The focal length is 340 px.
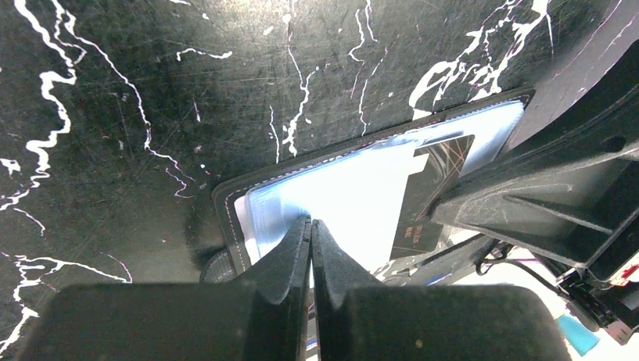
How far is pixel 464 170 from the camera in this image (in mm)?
182

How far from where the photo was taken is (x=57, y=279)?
0.366ft

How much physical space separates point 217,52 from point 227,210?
0.200ft

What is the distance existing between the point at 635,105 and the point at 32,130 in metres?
0.208

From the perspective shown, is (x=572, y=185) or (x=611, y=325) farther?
(x=611, y=325)

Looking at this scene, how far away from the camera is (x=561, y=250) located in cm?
17.0

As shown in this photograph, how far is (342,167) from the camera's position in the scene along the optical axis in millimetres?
136

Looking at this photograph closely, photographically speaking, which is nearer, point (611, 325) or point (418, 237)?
point (418, 237)

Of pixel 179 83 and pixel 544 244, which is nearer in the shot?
pixel 179 83

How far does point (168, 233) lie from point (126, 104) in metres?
0.056

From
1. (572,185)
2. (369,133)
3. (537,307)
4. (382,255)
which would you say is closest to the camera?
(537,307)

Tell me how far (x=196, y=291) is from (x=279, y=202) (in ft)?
0.332

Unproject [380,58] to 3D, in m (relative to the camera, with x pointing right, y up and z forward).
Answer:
(0.020, 0.039, 0.109)

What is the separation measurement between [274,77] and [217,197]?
0.048 metres

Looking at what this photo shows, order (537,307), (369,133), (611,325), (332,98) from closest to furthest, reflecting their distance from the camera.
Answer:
(537,307), (332,98), (369,133), (611,325)

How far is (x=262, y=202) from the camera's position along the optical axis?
0.425 feet

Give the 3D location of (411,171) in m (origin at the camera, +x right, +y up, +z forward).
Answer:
(0.043, 0.004, 0.159)

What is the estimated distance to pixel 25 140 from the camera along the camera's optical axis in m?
0.075

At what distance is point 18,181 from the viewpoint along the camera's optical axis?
0.081 metres

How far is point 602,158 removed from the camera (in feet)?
0.459

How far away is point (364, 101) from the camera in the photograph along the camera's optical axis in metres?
0.120

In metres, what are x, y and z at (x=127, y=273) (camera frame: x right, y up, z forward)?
(-0.073, -0.036, 0.127)

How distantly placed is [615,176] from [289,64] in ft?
0.519
